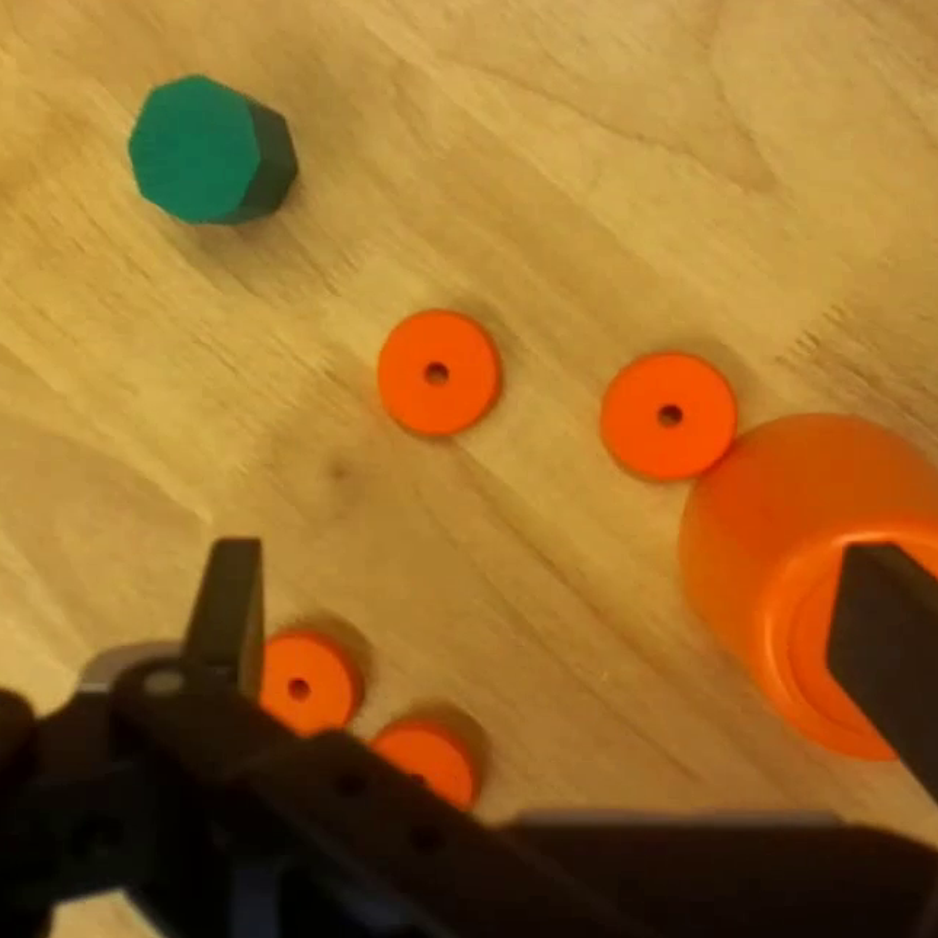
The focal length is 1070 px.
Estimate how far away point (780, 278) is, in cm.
29.9
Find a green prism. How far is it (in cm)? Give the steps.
Position in the image: (195, 149)
Edge pixels: (136, 119), (287, 195)
Apparent span = √((287 − 136)² + (195 − 119)²) = 169 px
Real span ≈ 4.8 cm
Distance = focal length × real span / apparent span = 1070 × 4.8 / 169 = 30.4 cm
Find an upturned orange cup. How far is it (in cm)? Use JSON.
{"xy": [784, 564], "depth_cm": 23.6}
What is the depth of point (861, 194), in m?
0.291
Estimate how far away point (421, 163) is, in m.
0.317
